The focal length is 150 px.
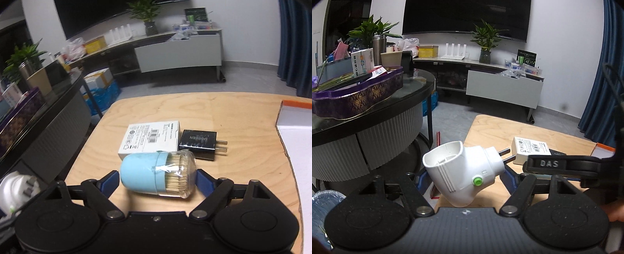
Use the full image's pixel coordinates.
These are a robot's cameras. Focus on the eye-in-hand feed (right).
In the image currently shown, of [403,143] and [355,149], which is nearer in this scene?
[355,149]

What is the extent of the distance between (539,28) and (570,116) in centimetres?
108.4

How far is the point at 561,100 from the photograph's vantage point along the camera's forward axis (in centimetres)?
141.5

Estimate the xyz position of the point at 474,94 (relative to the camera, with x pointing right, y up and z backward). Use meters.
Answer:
(0.052, 0.313, -1.141)

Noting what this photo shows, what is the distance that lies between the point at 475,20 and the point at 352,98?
138.4 centimetres

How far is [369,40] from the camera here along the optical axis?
46.0 cm

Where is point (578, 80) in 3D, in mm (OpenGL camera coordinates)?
(1248, 608, -1207)

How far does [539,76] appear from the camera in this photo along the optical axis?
1.045m

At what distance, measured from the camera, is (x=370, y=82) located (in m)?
0.256

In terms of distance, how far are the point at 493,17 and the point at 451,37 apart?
48.8 cm

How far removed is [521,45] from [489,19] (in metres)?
0.421

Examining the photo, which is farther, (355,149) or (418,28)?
(418,28)

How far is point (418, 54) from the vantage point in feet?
4.195

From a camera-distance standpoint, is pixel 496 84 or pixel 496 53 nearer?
pixel 496 84

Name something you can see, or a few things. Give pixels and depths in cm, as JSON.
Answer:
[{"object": "white plug adapter", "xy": [462, 172], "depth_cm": 11.0}, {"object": "purple tin", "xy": [357, 95], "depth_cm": 23.6}, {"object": "wooden table", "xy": [497, 131], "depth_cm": 37.2}]

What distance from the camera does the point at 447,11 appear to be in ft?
3.581

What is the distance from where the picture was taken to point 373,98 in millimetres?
280

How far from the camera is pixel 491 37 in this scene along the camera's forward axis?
1.060 meters
